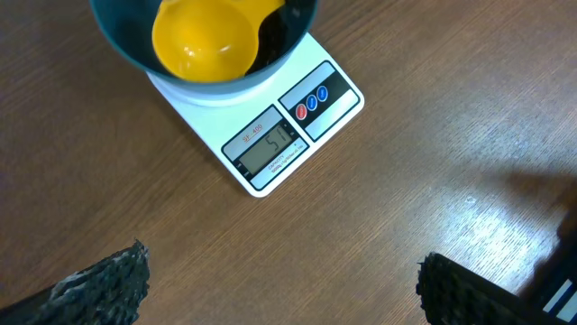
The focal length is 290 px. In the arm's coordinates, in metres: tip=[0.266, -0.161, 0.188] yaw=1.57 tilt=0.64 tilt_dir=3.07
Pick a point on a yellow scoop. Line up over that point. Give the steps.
Yellow scoop: at (205, 30)
Where the gripper would land: (278, 233)
Offset right in the picture ~ -0.048 m
Offset up in the picture ~ 0.128 m
Picture right, in the arm's axes = (cos(yaw), sin(yaw)) = (cos(1.57), sin(1.57)) = (0.001, 1.000)
Picture up, in the arm's axes = (-sin(yaw), cos(yaw)) = (-1.000, 0.001)
Move = offset right * picture right + offset up * picture up = -0.048 * (0.001, 1.000) + 0.128 * (-1.000, 0.001) = (-0.128, -0.048) m
New position = tip + move = (0.266, -0.161) + (-0.128, -0.048) = (0.138, -0.209) m
Distance to move = sqrt((-0.128)**2 + (-0.048)**2) = 0.137 m
Lined up before the move (within 0.02 m)? 0.137 >= 0.02, so no
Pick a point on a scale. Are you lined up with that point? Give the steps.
Scale: at (265, 125)
Where the gripper would land: (278, 233)
Offset right in the picture ~ -0.014 m
Offset up in the picture ~ 0.103 m
Picture right, in the arm's axes = (cos(yaw), sin(yaw)) = (cos(1.57), sin(1.57)) = (0.001, 1.000)
Picture up, in the arm's axes = (-sin(yaw), cos(yaw)) = (-1.000, 0.001)
Move = offset right * picture right + offset up * picture up = -0.014 * (0.001, 1.000) + 0.103 * (-1.000, 0.001) = (-0.103, -0.014) m
New position = tip + move = (0.266, -0.161) + (-0.103, -0.014) = (0.163, -0.175) m
Distance to move = sqrt((-0.103)**2 + (-0.014)**2) = 0.104 m
Lined up (within 0.02 m)? 0.104 >= 0.02, so no
